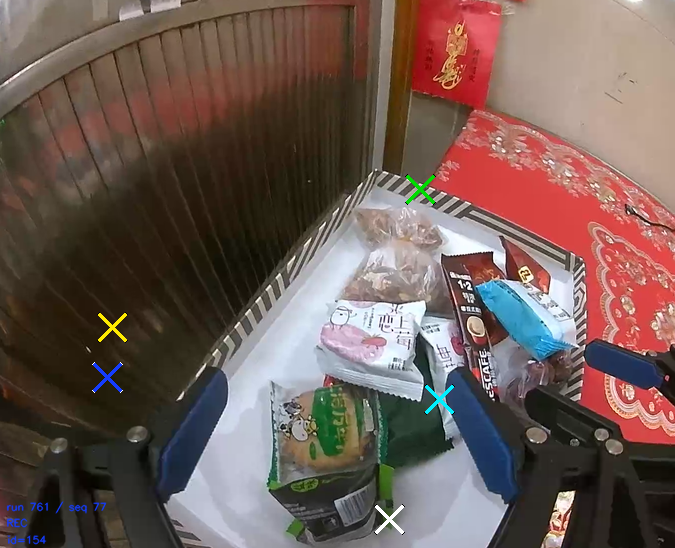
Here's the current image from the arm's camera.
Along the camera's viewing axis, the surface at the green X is 27.4 centimetres out.
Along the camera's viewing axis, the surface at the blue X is 23.7 centimetres out.
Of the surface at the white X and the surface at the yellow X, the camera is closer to the surface at the white X.
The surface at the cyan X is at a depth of 17.1 centimetres.
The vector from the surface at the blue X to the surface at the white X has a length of 28.8 centimetres.
